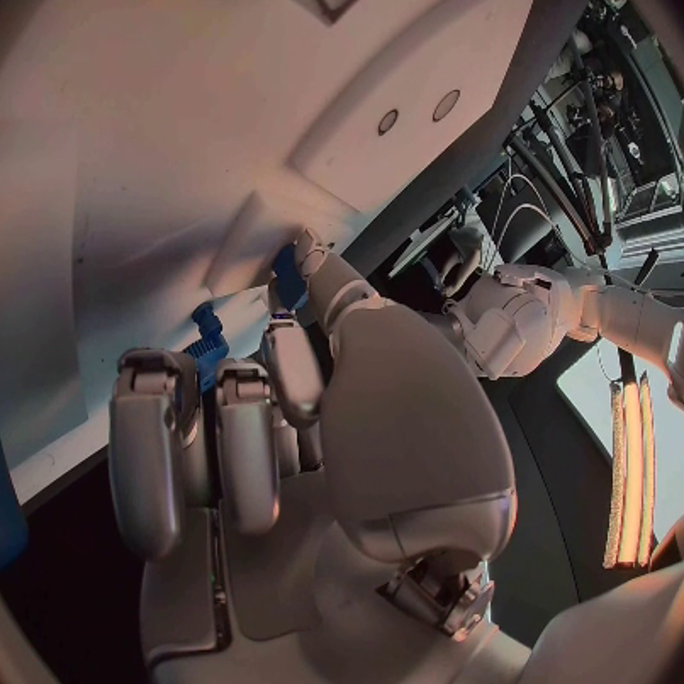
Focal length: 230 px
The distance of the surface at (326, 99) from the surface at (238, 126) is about 0.034 m.
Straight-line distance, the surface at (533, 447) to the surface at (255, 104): 2.327 m.
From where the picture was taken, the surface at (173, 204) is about 0.056 m away.
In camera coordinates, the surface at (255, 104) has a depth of 0.050 m.
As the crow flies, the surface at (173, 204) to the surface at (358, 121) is 0.073 m.
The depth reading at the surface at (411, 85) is 0.072 m.
